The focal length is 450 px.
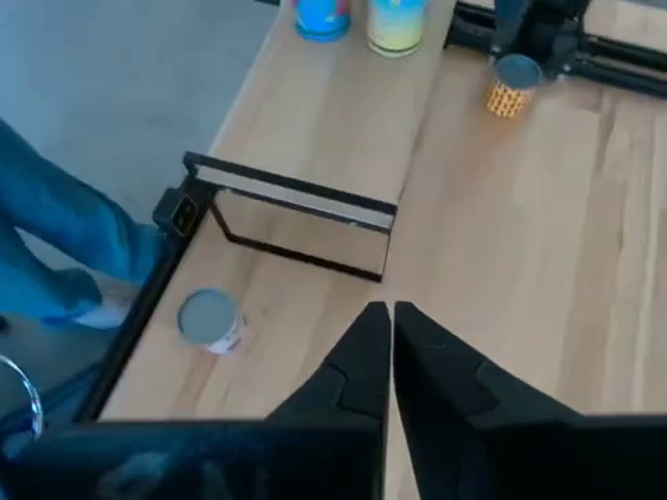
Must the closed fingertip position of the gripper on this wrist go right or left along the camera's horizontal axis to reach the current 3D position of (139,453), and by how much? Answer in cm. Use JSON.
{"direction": "left", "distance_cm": 3.0}

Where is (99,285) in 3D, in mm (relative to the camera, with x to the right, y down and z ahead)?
(-673, 102, 1327)

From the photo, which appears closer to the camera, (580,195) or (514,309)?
(514,309)

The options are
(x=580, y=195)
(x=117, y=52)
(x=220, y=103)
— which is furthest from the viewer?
(x=117, y=52)

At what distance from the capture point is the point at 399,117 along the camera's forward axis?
472mm

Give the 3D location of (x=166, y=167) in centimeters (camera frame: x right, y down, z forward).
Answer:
(-57.4, -28.5, 157.3)

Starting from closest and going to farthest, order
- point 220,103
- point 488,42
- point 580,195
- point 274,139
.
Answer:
point 274,139 < point 580,195 < point 488,42 < point 220,103

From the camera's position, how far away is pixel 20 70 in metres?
1.770

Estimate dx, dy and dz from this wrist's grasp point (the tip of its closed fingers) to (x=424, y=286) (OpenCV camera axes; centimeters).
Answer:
(9.7, 2.8, 44.4)

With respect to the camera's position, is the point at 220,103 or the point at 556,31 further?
the point at 220,103

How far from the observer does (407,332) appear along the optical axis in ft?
0.334

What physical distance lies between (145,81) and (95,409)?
1.536 m

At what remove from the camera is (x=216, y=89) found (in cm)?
170.2

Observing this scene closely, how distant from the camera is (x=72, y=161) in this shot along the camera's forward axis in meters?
1.596

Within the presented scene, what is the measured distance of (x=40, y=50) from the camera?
1.806 metres

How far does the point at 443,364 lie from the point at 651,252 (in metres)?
0.619

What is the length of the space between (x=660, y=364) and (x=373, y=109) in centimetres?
44.1

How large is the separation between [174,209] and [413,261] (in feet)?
0.979

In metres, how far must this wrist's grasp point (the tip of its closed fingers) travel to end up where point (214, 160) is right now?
0.354

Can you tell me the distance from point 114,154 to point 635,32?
1.545 meters

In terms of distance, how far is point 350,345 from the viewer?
7.9 centimetres

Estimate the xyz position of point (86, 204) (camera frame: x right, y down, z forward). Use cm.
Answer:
(-58.6, -10.8, 109.6)

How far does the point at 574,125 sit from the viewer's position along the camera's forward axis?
638mm

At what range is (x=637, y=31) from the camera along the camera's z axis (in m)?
0.699

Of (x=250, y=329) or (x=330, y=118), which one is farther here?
(x=250, y=329)

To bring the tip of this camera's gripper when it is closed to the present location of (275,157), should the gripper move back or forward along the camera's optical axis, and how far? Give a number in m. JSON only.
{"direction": "forward", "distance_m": 0.349}

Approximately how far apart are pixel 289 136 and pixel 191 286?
9.09 inches
